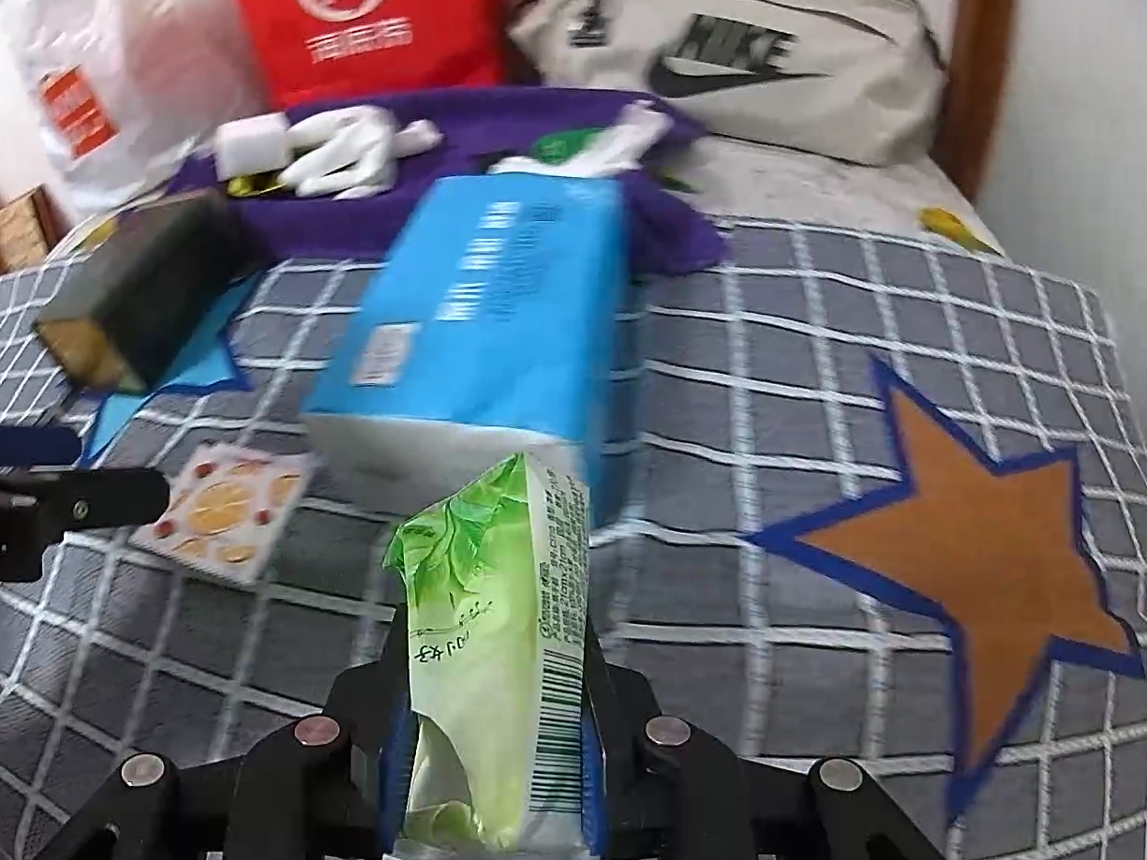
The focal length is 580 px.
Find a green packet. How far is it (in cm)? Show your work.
Pixel: (492, 566)
Edges: (407, 650), (582, 654)
Span in pixels = √((582 − 407)² + (654 − 650)²) = 175 px
True span ≈ 3.1 cm
Depth = focal length × true span / span in pixels = 580 × 3.1 / 175 = 10.3 cm
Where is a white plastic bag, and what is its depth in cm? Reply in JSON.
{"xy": [128, 84], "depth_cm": 35.2}
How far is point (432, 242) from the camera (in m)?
0.212
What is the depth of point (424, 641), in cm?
9.9
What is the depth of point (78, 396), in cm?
29.2
